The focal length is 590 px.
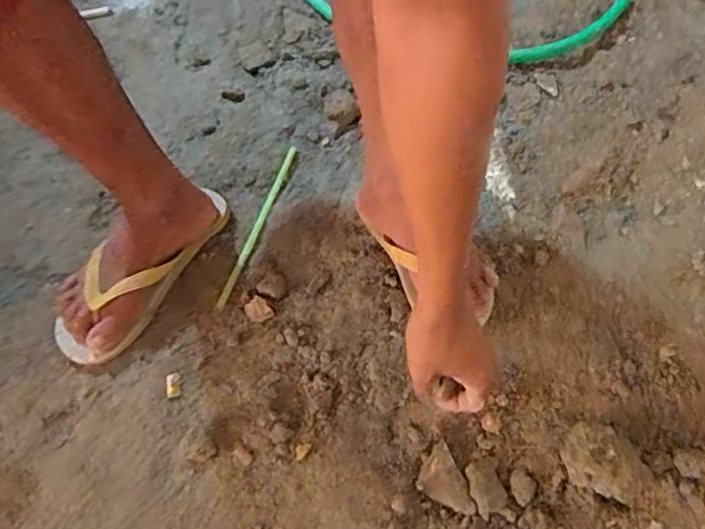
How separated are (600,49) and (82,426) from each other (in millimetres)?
857

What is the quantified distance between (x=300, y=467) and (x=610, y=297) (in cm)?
39.4

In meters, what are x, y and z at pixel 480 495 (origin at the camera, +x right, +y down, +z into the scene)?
(0.128, 0.230, 0.563)

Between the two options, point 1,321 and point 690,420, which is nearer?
point 690,420

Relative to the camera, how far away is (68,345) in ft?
2.252

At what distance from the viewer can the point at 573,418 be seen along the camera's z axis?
58.7 cm

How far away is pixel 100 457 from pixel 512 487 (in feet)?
1.376

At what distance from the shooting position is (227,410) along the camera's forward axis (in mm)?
646

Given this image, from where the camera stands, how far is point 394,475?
1.907ft

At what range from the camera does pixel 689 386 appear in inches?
22.91

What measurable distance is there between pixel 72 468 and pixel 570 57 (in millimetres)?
842

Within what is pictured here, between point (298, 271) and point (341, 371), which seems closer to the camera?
point (341, 371)

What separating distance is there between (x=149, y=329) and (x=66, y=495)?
0.179 metres

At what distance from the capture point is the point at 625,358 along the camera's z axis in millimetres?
613

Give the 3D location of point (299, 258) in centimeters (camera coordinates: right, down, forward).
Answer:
(-5.9, -0.6, 74.3)

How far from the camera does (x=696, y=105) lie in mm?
753

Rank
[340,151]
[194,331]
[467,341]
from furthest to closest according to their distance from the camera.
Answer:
[340,151] > [194,331] > [467,341]

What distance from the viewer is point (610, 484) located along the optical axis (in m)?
0.518

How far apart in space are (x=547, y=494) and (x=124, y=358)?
0.469 metres

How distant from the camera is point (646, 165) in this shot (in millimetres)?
742

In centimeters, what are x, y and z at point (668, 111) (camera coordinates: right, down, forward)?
(44.9, -21.8, 76.9)

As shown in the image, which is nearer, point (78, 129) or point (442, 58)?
point (442, 58)

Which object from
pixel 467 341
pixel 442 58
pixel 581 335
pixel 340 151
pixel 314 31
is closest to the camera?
pixel 442 58
